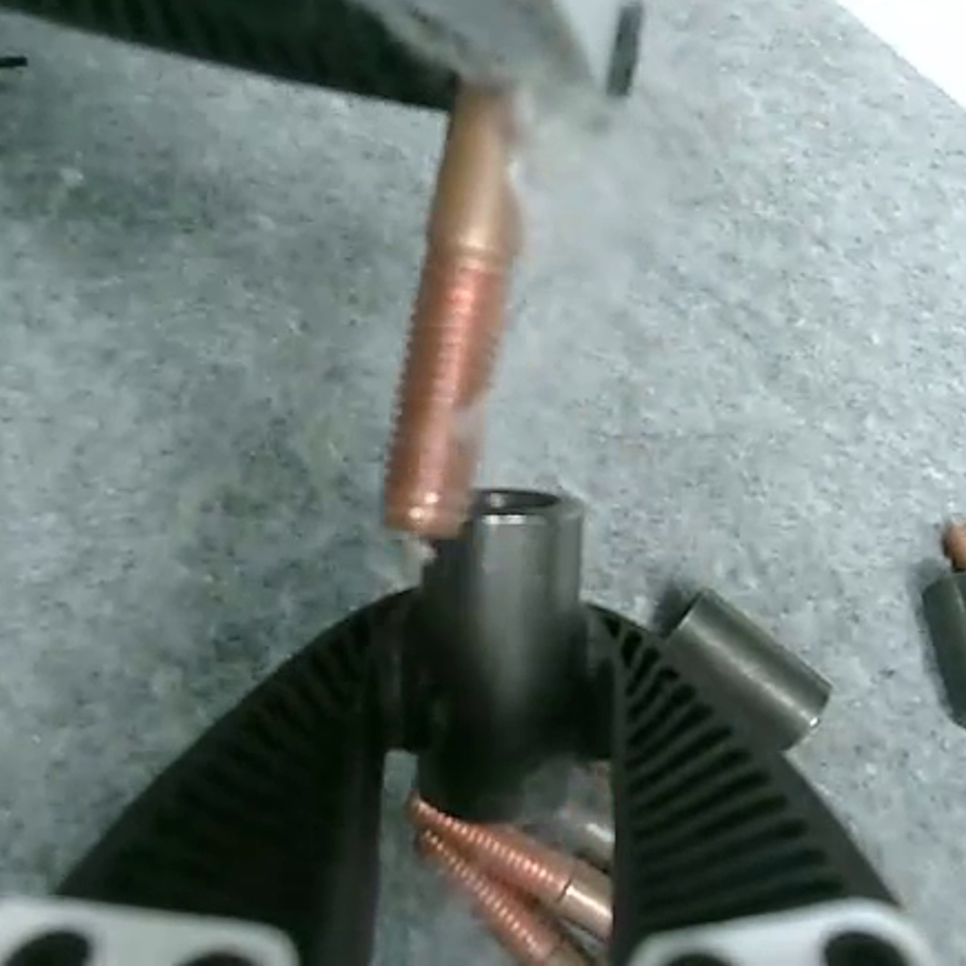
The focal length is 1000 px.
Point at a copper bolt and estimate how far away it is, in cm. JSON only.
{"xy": [456, 320], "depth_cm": 9.6}
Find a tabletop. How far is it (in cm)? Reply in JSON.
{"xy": [61, 478], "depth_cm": 19.1}
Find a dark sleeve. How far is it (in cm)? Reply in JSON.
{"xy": [507, 576], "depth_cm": 11.2}
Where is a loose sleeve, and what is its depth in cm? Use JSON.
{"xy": [749, 669], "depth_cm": 20.1}
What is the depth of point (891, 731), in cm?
22.0
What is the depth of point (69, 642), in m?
0.174
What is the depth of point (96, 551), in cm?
18.5
